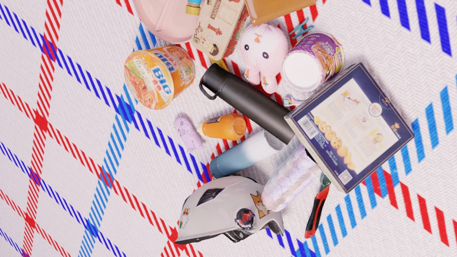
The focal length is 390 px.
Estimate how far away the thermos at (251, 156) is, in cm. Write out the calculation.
Opposite edges: (210, 173), (276, 138)
Physical span across the line of sight ≈ 18.5 cm
Span in the image = sqrt((276 - 210)^2 + (173 - 138)^2) = 75 px
Depth = focal length * physical span / span in the image = 390 * 18.5 / 75 = 96.2 cm
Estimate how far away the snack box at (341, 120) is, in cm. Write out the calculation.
Opposite edges: (321, 87), (381, 166)
Physical span across the line of sight ≈ 18.9 cm
Span in the image = sqrt((381 - 321)^2 + (166 - 87)^2) = 99 px
Depth = focal length * physical span / span in the image = 390 * 18.9 / 99 = 74.5 cm
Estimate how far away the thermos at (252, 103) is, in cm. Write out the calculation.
Opposite edges: (201, 78), (294, 134)
Physical span across the line of sight ≈ 24.3 cm
Span in the image = sqrt((294 - 201)^2 + (134 - 78)^2) = 109 px
Depth = focal length * physical span / span in the image = 390 * 24.3 / 109 = 86.9 cm
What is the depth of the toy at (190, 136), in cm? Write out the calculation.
Opposite edges: (179, 115), (197, 149)
Physical span across the line of sight ≈ 10.3 cm
Span in the image = sqrt((197 - 179)^2 + (149 - 115)^2) = 38 px
Depth = focal length * physical span / span in the image = 390 * 10.3 / 38 = 105.7 cm
